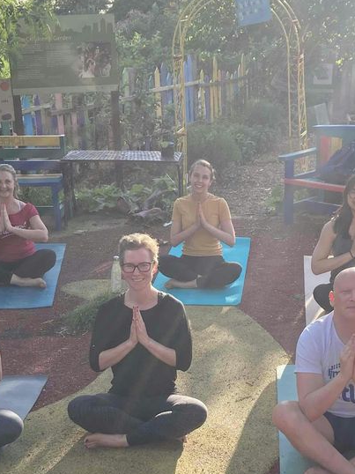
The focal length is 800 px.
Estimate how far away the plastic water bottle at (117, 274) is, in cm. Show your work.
Edge pixels: (116, 255), (116, 294)
Actual span: about 36.9 cm
Span in the image = 294 - 255 = 39 px
Depth = focal length * actual span / span in the image = 800 * 36.9 / 39 = 756.9 cm
